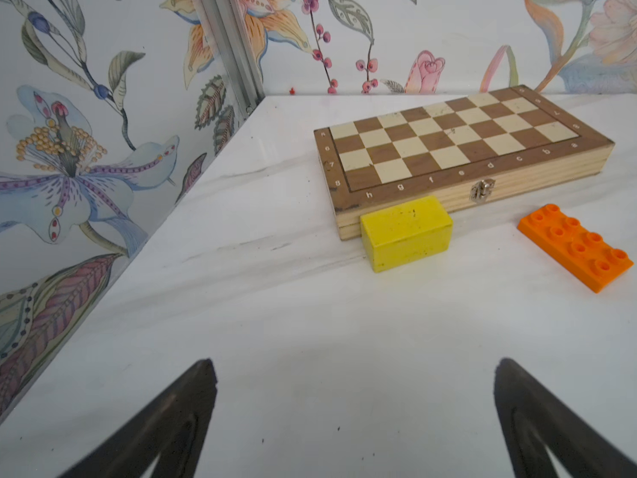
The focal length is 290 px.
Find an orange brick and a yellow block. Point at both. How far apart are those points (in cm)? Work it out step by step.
Orange brick: at (576, 247), depth ≈ 19.7 cm
Yellow block: at (407, 237), depth ≈ 19.5 cm
Difference across the image ≈ 11.7 cm
Depth difference = 19.7 − 19.5 = 0.2 cm
Distance = √(difference across the image² + depth difference²) = √(11.7² + 0.2²) = 11.7 cm
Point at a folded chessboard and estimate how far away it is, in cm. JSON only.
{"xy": [455, 142], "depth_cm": 25.9}
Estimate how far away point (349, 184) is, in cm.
23.1
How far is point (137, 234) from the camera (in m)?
0.315
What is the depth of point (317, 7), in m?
0.392
